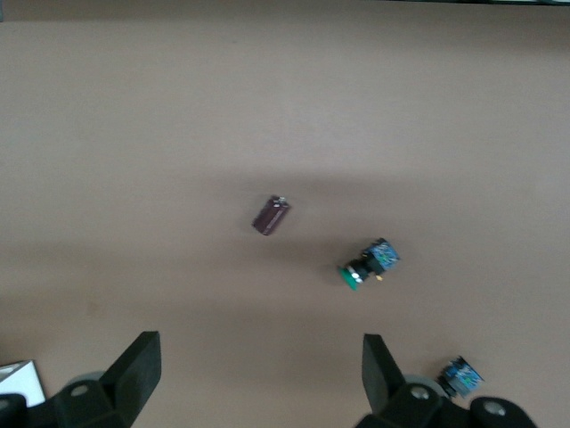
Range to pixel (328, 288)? 50 cm
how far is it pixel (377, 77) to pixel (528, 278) 35 cm
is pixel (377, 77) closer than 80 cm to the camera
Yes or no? Yes
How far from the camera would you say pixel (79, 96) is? 48 cm
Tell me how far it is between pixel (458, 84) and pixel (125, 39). 45 cm
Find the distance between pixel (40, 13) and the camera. 46 cm
